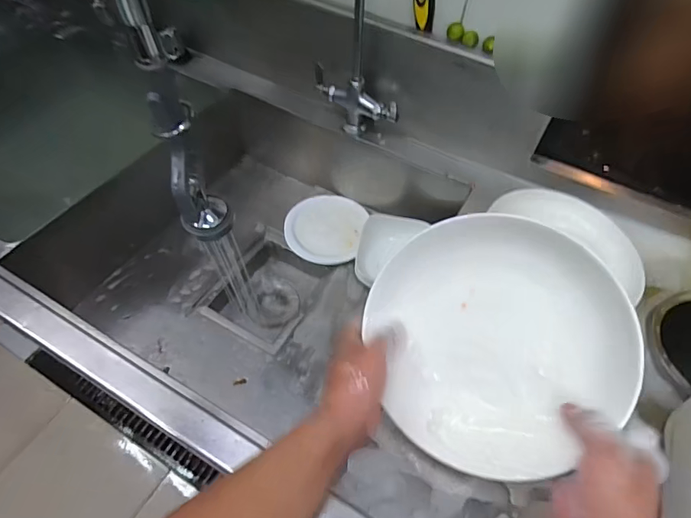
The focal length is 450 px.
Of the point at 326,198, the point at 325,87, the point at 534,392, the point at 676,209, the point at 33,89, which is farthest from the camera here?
the point at 33,89

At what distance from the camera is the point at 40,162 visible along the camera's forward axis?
4.251 feet

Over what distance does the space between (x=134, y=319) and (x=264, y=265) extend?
0.283m

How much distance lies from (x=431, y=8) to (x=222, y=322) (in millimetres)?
659

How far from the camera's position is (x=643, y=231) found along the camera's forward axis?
0.732 meters

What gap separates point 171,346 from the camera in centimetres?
81.4

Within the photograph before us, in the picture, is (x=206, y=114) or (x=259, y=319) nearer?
(x=259, y=319)

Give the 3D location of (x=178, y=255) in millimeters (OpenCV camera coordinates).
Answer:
(-343, -7, 916)

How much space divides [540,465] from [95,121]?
156.7cm

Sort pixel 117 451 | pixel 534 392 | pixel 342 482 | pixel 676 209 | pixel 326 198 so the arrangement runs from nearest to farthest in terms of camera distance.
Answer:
pixel 534 392 → pixel 342 482 → pixel 676 209 → pixel 326 198 → pixel 117 451

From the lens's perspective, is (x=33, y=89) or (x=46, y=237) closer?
(x=46, y=237)

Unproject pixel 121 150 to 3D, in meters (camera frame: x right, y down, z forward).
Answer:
(-0.787, -0.382, 1.565)

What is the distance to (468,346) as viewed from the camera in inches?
19.06

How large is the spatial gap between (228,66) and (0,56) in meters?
0.601

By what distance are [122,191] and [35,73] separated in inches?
23.77

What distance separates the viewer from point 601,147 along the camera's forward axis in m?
1.336

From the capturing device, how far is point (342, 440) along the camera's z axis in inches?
16.40

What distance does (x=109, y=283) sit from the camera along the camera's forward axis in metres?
0.884

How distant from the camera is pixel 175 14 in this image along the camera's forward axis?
95.2 centimetres

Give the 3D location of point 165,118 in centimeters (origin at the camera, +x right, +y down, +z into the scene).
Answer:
(-17.6, -13.8, 43.6)

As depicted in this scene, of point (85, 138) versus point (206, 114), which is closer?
point (206, 114)

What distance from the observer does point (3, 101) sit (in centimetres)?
113.8

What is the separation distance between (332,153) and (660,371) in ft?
2.340
